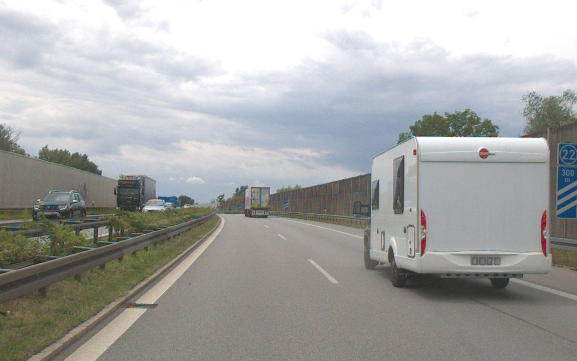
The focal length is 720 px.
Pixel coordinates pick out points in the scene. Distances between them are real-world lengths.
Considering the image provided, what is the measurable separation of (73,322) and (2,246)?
1.79m

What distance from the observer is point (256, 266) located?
58.2 ft

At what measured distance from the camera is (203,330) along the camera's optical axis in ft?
28.1

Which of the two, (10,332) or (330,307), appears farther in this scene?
(330,307)

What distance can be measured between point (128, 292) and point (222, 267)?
5.97 meters

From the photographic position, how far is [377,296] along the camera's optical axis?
12153 millimetres

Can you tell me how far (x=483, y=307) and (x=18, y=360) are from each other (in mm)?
7046

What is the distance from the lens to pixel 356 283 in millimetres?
14025

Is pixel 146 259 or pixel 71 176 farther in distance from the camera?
pixel 71 176

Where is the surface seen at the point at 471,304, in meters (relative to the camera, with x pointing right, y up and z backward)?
(2.76, -1.79, -10.92)

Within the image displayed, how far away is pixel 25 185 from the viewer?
56.7 meters

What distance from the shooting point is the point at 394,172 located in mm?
14168

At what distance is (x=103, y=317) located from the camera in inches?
365

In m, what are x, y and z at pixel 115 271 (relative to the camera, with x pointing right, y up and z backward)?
(-3.29, -1.66, -13.59)

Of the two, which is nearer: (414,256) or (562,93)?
(414,256)

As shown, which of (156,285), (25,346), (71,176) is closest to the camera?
(25,346)

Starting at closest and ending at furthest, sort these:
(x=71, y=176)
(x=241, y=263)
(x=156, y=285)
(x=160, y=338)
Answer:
1. (x=160, y=338)
2. (x=156, y=285)
3. (x=241, y=263)
4. (x=71, y=176)

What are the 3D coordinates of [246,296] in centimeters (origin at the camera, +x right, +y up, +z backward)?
(-70, -183, -1189)

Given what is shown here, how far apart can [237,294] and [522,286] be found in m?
5.06

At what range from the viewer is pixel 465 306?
431 inches

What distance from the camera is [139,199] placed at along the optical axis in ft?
237

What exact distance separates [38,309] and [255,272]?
7.75 m

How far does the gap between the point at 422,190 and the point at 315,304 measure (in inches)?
102
